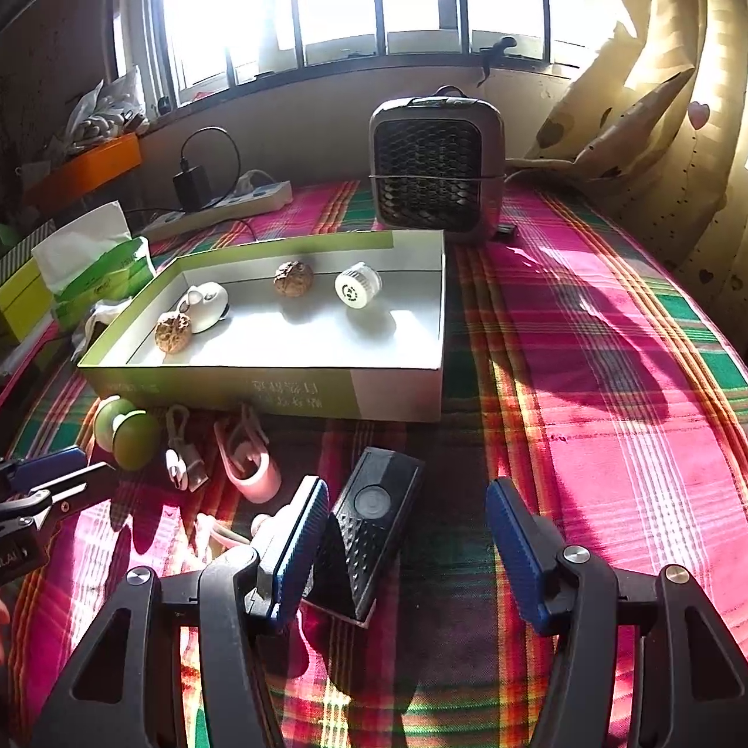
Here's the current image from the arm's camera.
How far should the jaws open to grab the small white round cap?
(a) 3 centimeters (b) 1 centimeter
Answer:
(a) 3 centimeters
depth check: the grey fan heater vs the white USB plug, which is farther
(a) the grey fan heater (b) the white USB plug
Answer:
(a) the grey fan heater
